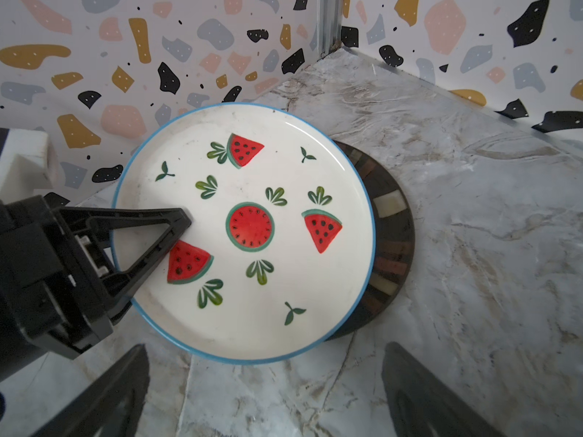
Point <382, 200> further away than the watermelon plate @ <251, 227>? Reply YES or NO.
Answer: YES
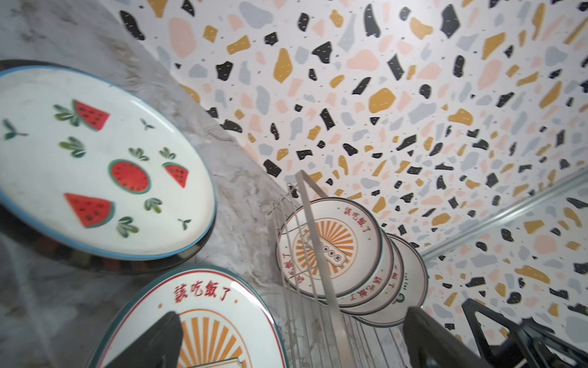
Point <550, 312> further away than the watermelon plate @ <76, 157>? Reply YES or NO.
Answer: YES
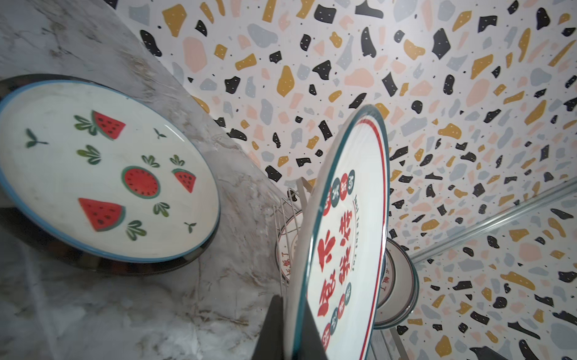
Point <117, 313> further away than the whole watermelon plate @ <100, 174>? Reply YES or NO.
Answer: NO
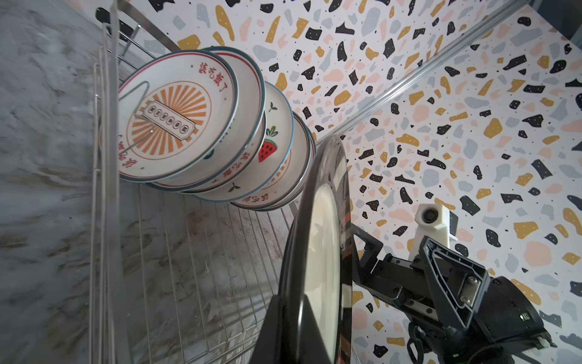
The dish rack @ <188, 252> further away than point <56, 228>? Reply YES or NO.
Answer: YES
